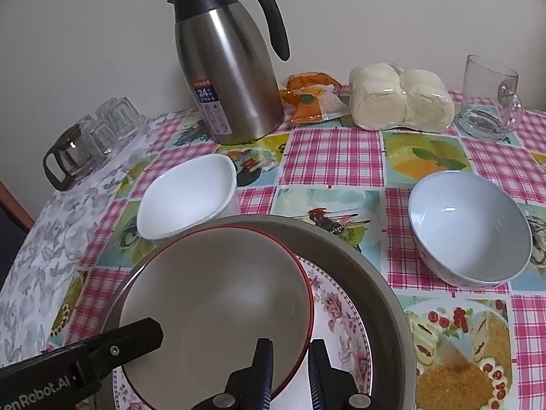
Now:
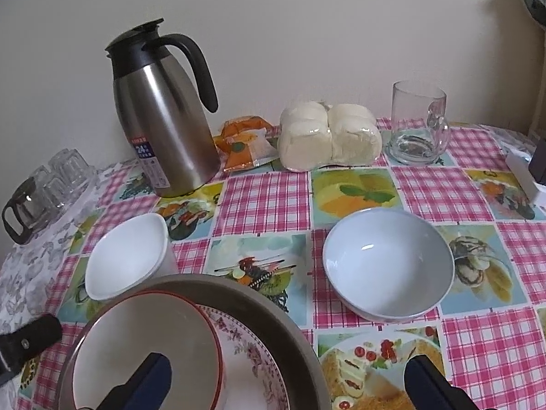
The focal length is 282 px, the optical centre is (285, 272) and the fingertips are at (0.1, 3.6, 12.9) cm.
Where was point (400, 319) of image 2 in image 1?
[477, 286]
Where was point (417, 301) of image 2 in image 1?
[495, 270]
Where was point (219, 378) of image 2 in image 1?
[309, 325]
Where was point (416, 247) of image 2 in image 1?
[494, 216]
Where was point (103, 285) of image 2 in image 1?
[156, 226]
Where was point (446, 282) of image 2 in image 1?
[525, 255]
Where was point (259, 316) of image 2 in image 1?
[343, 264]
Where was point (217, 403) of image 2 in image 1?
[304, 358]
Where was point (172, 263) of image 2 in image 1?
[236, 207]
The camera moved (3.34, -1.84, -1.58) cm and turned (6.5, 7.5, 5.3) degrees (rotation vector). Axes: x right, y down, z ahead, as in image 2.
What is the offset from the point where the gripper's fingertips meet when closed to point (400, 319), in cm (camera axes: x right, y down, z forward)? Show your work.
Match in image 1: (477, 286)
Lens distortion: too large to triangulate
Depth ≈ 19.1 cm
Right of the camera ≈ 8.4 cm
Down from the camera ≈ 3.4 cm
From the fingertips = (right, down, depth) - fingertips = (8.4, 3.4, 19.1) - (0.1, 3.6, 12.9) = (8.3, -0.2, 6.2) cm
Between the fingers? no
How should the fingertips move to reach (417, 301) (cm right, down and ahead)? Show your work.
Match in image 1: (495, 270)
Lens distortion: too large to triangulate
Depth ≈ 22.3 cm
Right of the camera ≈ 11.4 cm
Down from the camera ≈ 2.5 cm
From the fingertips = (right, down, depth) - fingertips = (11.4, 2.5, 22.3) - (0.1, 3.6, 12.9) = (11.3, -1.1, 9.4) cm
Between the fingers? no
